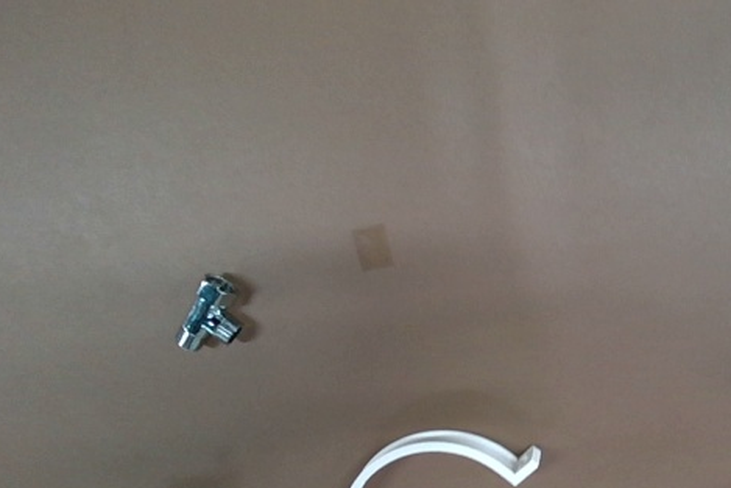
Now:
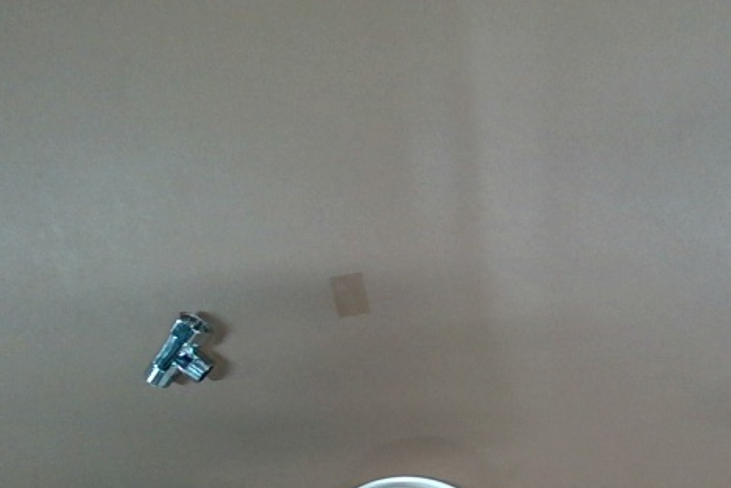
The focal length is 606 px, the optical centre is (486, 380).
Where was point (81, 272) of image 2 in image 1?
[107, 239]
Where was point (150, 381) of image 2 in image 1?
[181, 344]
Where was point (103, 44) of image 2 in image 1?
[109, 0]
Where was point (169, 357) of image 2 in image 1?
[197, 320]
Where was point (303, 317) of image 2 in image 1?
[327, 273]
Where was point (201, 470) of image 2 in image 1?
[238, 431]
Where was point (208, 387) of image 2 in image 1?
[238, 349]
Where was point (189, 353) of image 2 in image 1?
[217, 315]
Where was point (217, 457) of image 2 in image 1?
[252, 418]
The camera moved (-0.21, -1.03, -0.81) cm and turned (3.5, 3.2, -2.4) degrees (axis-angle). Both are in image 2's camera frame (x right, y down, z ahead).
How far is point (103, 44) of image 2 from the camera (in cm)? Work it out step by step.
Same point in image 1: (109, 0)
Lens distortion: small
Corrected for the turn = (109, 0) rotated by (-3.5, -3.2, 2.4) degrees = (91, 21)
Shift in y = 21 - 44 = -23 px
Pixels from centre = 21 - 380 = -359 px
Depth = (focal length * move down - pixels from centre * move ahead) / shift = (606 * (-1.03) - (-359) * (-0.81)) / (-23) = (-624.18 - 290.79) / (-23) = -914.97 / (-23) = 39.8 cm
